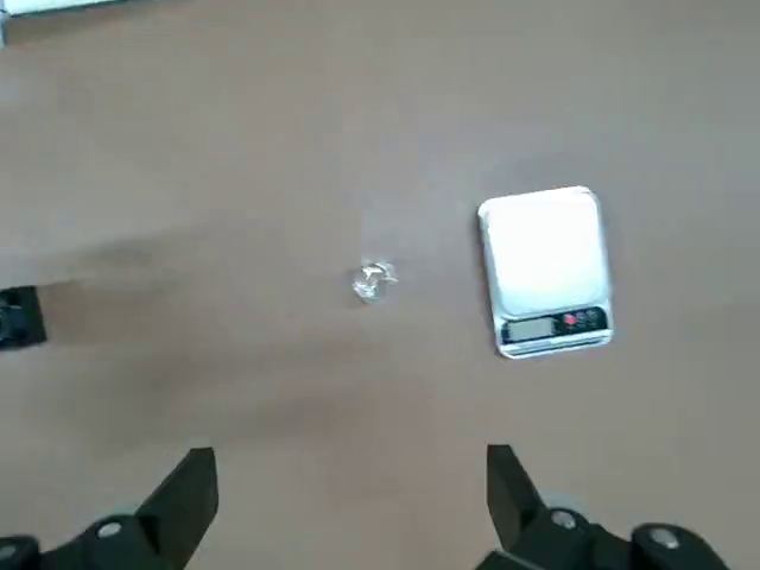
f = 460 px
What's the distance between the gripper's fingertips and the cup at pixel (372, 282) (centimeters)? Approx. 44.4 cm
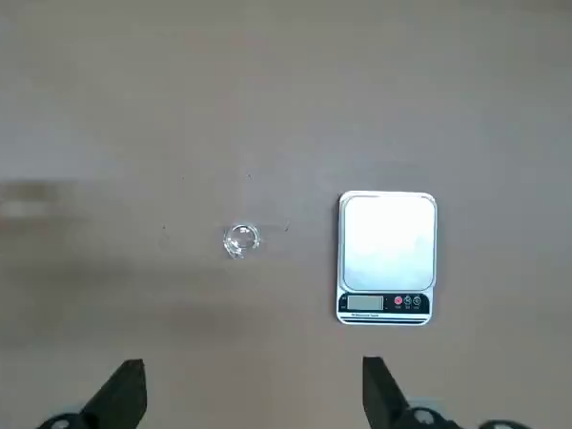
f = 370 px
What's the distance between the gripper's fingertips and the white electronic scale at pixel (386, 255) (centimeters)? Approx. 42.6 cm
